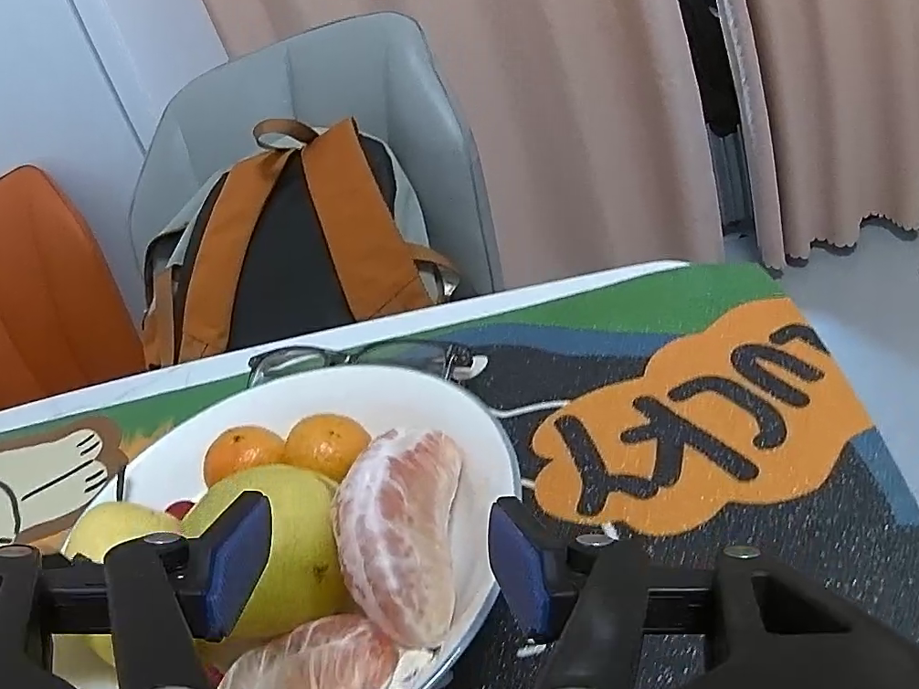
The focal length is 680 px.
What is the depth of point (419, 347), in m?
0.374
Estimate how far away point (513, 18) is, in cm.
126.1
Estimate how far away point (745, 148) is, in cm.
133.3
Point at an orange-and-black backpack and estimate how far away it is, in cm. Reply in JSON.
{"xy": [308, 238], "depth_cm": 66.8}
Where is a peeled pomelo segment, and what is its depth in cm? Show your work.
Pixel: (394, 498)
Edges: (336, 535), (450, 541)
Size in pixels = sqrt((450 - 336)^2 + (541 - 535)^2) = 114 px
Real size ≈ 3.7 cm
Distance = focal length * real size / size in pixels = 680 * 3.7 / 114 = 22.1 cm
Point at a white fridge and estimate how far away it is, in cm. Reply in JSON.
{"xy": [28, 15], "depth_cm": 90.5}
